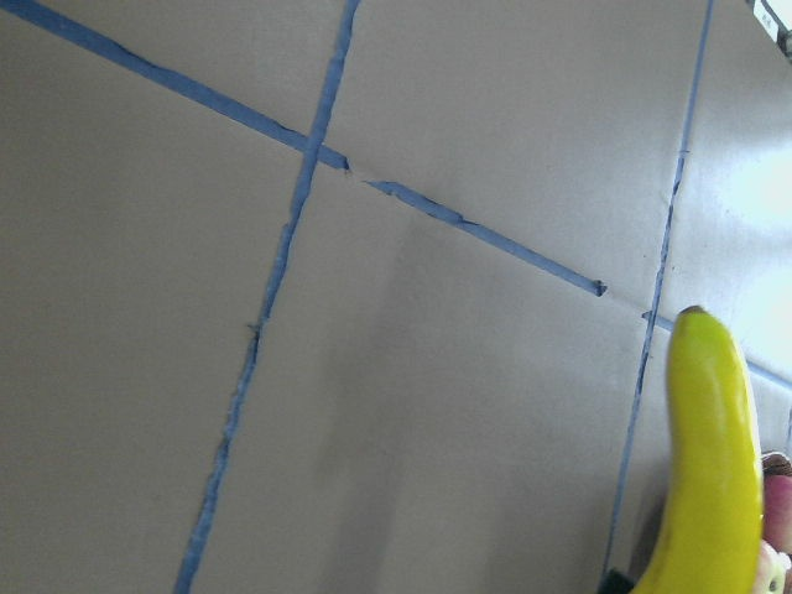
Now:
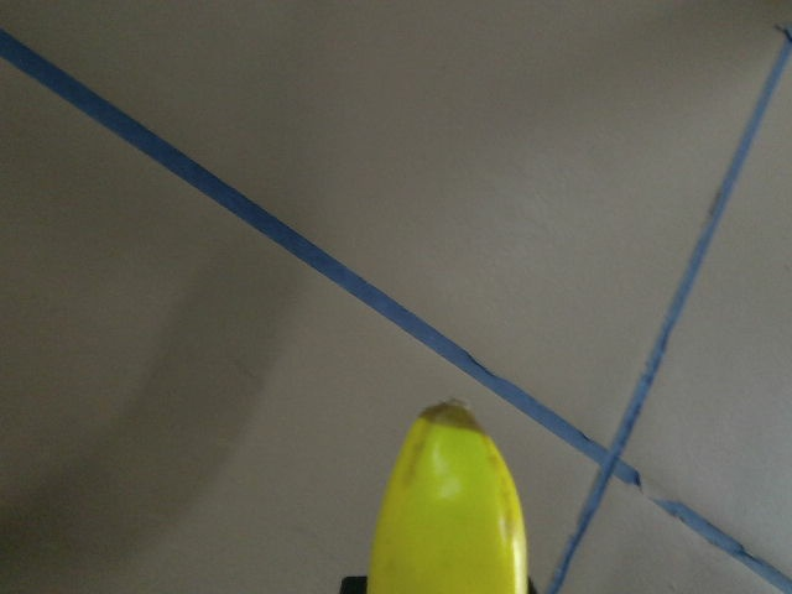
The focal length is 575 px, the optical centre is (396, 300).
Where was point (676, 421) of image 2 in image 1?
[374, 104]
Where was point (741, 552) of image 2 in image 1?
[461, 221]
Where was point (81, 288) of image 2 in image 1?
out of view
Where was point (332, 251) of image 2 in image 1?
out of view
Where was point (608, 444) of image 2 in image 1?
[307, 132]
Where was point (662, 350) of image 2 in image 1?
[344, 32]
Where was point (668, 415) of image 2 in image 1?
[365, 98]
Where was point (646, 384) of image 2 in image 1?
[334, 67]
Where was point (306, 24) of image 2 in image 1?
out of view
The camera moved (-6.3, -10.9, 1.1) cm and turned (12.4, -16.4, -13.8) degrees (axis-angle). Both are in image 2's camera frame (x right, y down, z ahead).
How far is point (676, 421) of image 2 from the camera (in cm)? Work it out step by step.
Match in image 1: (374, 104)
Lens distortion: small
Corrected for the turn = (374, 104) rotated by (-12.4, 16.4, 13.8) degrees = (571, 250)
Disparity in y = 250 - 421 = -171 px
Pixels from centre = 250 - 300 = -50 px
Depth = (focal length · move down - pixels from centre · move ahead) / disparity = (575 · (-10.9) - (-50) · 1.1) / (-171) = (-6267.5 - (-55)) / (-171) = -6212.5 / (-171) = 36.3 cm
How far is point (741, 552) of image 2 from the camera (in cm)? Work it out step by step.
Match in image 1: (461, 221)
Lens distortion: small
Corrected for the turn = (461, 221) rotated by (-12.4, 16.4, 13.8) degrees = (640, 385)
Disparity in y = 385 - 552 = -167 px
Pixels from centre = 385 - 300 = 85 px
Depth = (focal length · move down - pixels from centre · move ahead) / disparity = (575 · (-10.9) - 85 · 1.1) / (-167) = (-6267.5 - 93.5) / (-167) = -6361 / (-167) = 38.1 cm
